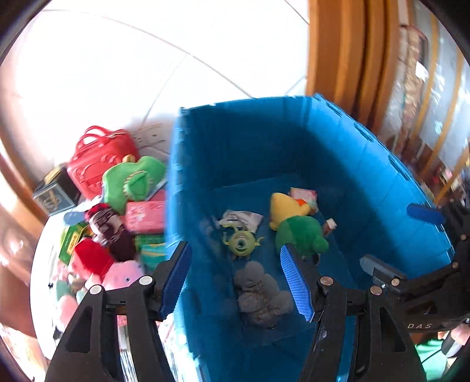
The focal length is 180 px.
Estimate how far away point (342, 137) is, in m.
0.346
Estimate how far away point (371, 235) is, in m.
0.300
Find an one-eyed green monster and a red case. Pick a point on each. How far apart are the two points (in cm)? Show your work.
One-eyed green monster: pixel (242, 243), depth: about 43.1 cm
Red case: pixel (98, 155), depth: about 51.9 cm
Difference across the image: about 59.0 cm
Depth difference = 51.9 - 43.1 = 8.8 cm
Straight-line distance = sqrt(difference across the image^2 + depth difference^2) = sqrt(59.0^2 + 8.8^2) = 59.7 cm
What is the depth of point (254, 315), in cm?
30.5
